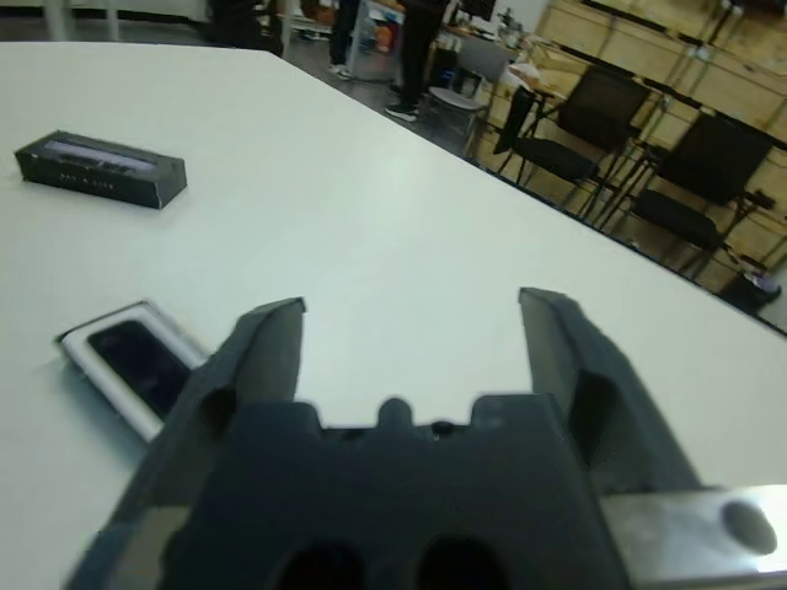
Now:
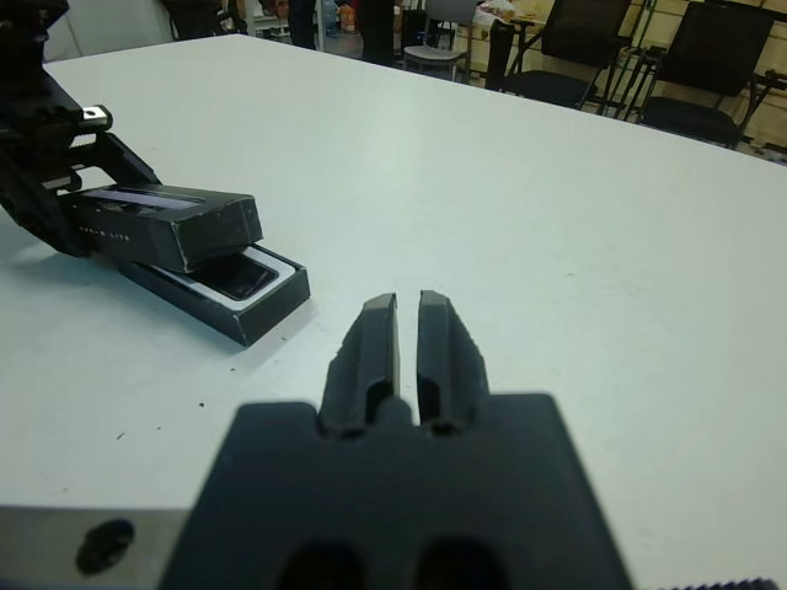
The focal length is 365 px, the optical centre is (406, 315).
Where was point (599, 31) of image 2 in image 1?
[613, 117]
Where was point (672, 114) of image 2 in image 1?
[662, 211]
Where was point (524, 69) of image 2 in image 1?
[537, 135]
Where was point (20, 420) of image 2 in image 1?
out of view
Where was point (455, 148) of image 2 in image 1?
[452, 242]
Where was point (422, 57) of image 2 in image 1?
[444, 100]
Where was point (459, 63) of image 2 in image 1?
[478, 113]
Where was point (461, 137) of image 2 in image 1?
[460, 229]
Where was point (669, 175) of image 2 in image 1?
[647, 316]
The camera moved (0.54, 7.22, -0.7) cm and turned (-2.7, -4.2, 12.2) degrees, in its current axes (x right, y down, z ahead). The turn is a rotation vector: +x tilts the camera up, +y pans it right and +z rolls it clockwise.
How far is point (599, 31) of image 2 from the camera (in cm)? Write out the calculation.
Same point in image 1: (613, 117)
Lens distortion: small
Corrected for the turn = (613, 117) rotated by (2.7, 4.2, -12.2) degrees = (604, 39)
Parallax in y = 39 - 31 = 8 px, too small to triangulate
Depth by eye ≈ 182.1 cm
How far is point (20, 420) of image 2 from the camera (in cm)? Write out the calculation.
Same point in image 1: out of view, so can't triangulate
Depth by eye ≈ 14.8 cm
